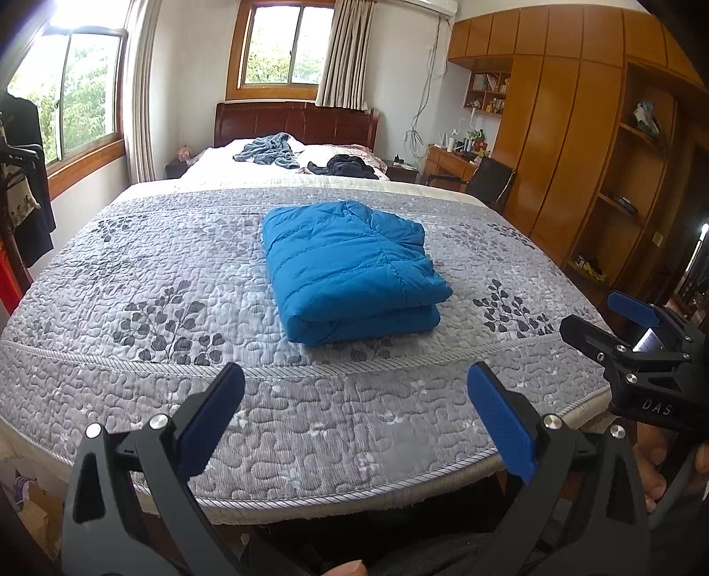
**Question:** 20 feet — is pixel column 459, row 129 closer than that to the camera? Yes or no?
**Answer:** Yes

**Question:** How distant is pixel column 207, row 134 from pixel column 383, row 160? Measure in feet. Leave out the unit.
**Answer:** 6.8

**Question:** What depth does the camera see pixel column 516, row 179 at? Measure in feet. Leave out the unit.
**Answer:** 5.5

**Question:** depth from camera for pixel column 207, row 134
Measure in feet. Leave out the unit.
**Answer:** 7.7

